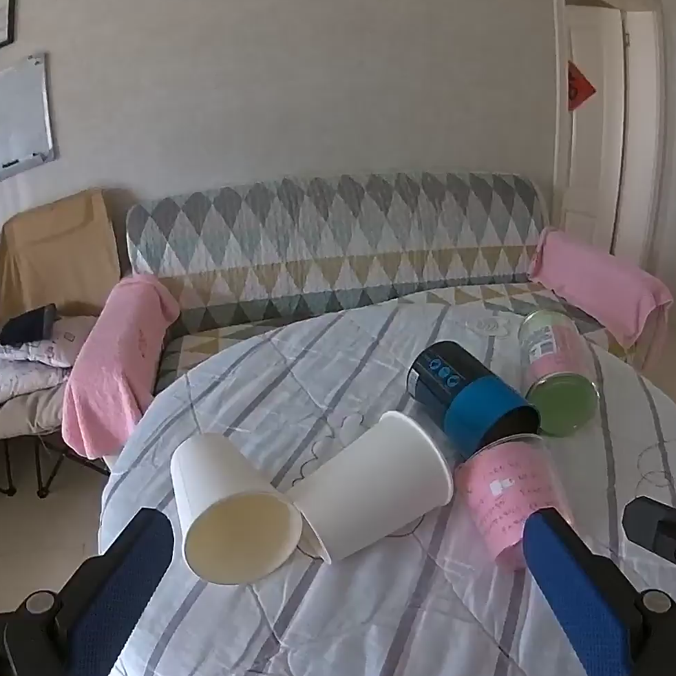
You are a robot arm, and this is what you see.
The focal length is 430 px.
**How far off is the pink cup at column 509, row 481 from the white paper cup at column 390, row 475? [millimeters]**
71 millimetres

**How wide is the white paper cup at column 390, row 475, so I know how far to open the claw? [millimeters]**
58 millimetres

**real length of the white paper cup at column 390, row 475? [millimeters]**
86 millimetres

